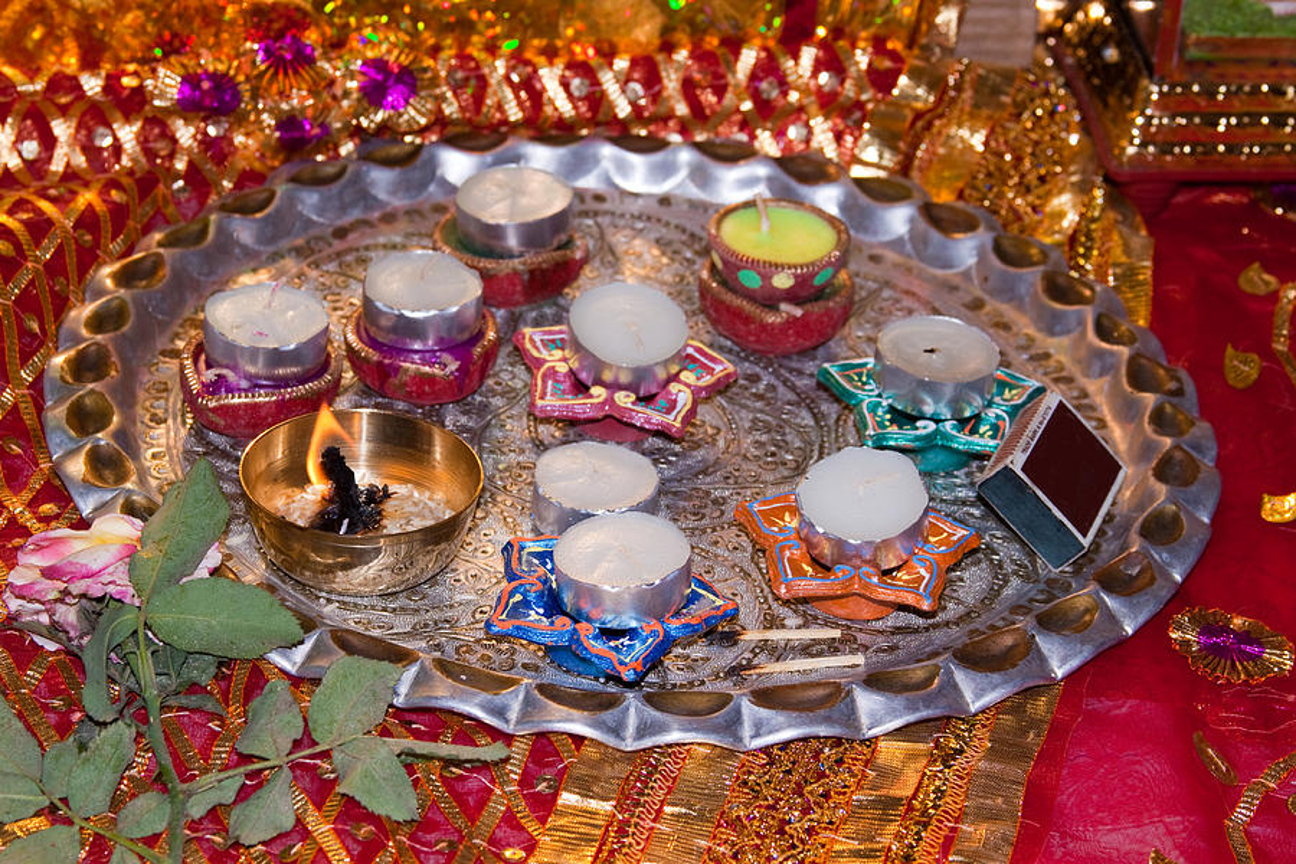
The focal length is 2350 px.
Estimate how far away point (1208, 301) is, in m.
0.87
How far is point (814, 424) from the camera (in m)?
0.77
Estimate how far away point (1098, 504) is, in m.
0.72
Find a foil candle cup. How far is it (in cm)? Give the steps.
Location: (622, 569)
Edges: (553, 575), (691, 563)
Size in the image = √((691 − 553)² + (575 − 563)²) = 139 px
True size ≈ 3.9 cm
Depth = focal length × true size / size in the image = 2350 × 3.9 / 139 = 65.9 cm
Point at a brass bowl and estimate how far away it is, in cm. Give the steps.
Location: (383, 464)
Edges: (248, 507), (478, 493)
Size in the image = √((478 − 248)² + (507 − 493)²) = 230 px
True size ≈ 6.8 cm
Depth = focal length × true size / size in the image = 2350 × 6.8 / 230 = 69.5 cm
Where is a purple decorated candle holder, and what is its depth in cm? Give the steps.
Location: (251, 396)
Edges: (183, 393), (336, 393)
Size in the image = 336 − 183 = 153 px
True size ≈ 4.7 cm
Depth = focal length × true size / size in the image = 2350 × 4.7 / 153 = 72.2 cm
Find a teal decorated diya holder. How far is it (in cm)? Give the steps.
Location: (920, 429)
Edges: (820, 380), (1007, 426)
Size in the image = √((1007 − 820)² + (426 − 380)²) = 193 px
True size ≈ 6.1 cm
Depth = focal length × true size / size in the image = 2350 × 6.1 / 193 = 74.3 cm
